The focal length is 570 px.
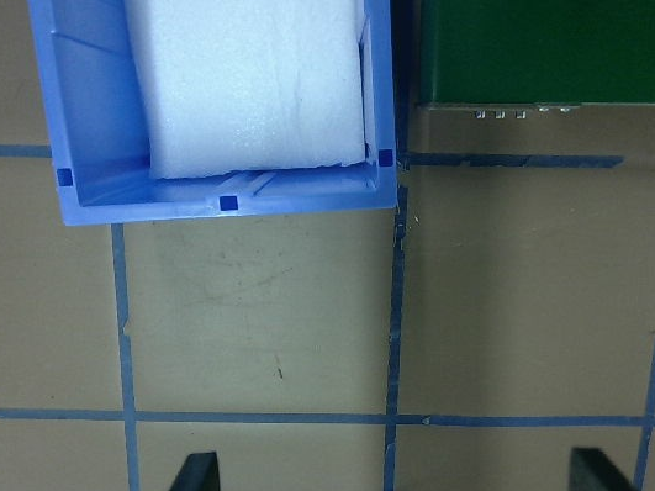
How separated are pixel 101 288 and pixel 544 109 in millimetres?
387

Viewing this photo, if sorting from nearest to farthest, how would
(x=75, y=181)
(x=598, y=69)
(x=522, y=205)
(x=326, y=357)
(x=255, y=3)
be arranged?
(x=75, y=181) → (x=598, y=69) → (x=255, y=3) → (x=522, y=205) → (x=326, y=357)

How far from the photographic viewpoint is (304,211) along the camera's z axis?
1.121 feet

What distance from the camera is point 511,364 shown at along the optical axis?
51.2cm

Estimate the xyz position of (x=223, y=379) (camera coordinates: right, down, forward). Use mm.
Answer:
(-94, 122, 519)

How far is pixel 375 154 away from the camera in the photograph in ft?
1.13

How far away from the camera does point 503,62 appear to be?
0.39 m

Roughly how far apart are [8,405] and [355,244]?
35.1cm

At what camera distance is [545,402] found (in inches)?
20.45

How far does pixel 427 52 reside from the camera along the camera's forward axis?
395 mm

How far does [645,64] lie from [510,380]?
0.929 ft

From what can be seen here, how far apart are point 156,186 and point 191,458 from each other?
0.32 m

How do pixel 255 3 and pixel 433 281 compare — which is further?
pixel 433 281

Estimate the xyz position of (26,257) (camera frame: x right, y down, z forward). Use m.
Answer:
(-0.258, 0.010, 0.498)

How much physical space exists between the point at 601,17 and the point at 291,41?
0.706 feet

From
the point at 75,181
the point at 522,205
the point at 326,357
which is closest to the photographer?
the point at 75,181

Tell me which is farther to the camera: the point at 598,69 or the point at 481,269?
the point at 481,269

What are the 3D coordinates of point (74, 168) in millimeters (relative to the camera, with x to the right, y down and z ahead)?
(-150, -46, 345)

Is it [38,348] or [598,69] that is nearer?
[598,69]

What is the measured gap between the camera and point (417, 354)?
511mm

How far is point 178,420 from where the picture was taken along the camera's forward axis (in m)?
0.53

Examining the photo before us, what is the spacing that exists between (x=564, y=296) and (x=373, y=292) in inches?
6.65

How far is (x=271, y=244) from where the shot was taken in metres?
0.49
